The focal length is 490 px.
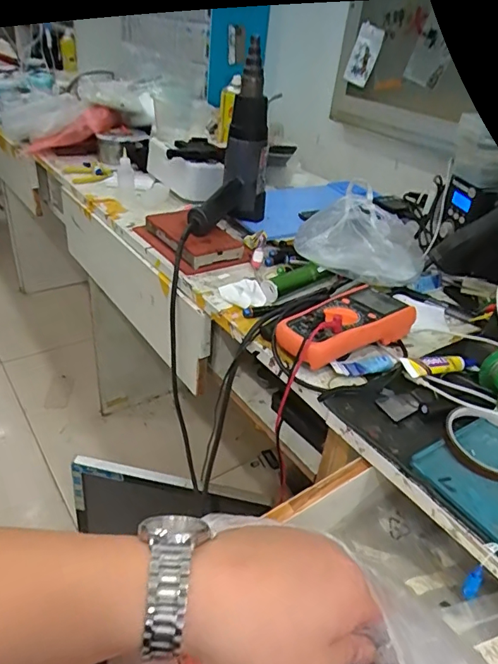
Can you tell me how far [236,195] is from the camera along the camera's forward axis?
863 mm

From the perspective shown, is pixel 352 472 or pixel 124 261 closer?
pixel 352 472

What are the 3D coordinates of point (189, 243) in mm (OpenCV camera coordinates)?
(-98, -146, 804)

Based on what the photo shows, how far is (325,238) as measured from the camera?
761 millimetres

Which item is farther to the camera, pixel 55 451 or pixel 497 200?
pixel 55 451

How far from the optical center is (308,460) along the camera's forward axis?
0.69 metres

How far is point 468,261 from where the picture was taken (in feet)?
2.61

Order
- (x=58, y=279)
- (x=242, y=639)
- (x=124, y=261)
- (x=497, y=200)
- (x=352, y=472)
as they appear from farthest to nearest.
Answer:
(x=58, y=279), (x=124, y=261), (x=497, y=200), (x=352, y=472), (x=242, y=639)

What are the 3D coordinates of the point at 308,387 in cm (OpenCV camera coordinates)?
(7.1, 6.6, 57.6)

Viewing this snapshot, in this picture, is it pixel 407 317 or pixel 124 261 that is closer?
pixel 407 317

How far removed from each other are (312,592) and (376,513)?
33.5 centimetres

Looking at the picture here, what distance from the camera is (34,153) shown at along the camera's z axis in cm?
125.6

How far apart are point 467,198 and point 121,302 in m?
0.95

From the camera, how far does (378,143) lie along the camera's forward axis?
1235 millimetres

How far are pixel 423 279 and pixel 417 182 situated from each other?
51.7 cm

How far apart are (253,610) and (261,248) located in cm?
68.3

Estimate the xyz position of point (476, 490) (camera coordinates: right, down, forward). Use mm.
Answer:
(209, 145, 446)

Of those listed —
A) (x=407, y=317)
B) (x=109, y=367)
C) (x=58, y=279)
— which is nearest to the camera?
(x=407, y=317)

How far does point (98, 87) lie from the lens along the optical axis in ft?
4.18

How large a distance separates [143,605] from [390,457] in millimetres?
315

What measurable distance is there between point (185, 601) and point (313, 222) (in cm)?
64.9

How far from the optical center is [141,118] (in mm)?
1306

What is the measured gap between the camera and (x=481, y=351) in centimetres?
60.9
